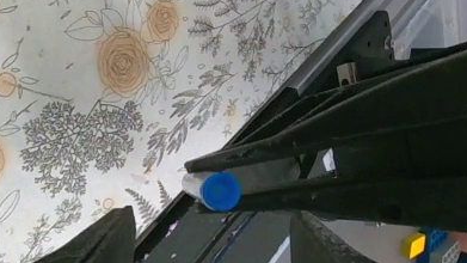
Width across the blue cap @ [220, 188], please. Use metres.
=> Around 0.014 m.
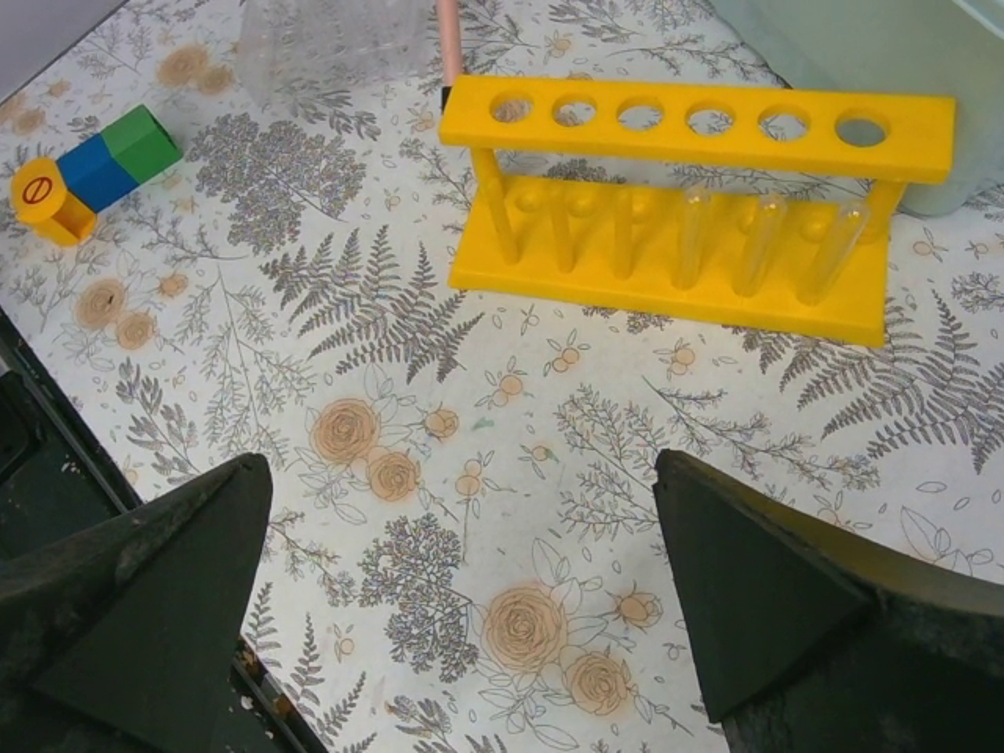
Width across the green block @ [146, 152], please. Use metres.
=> Around 0.041 m.
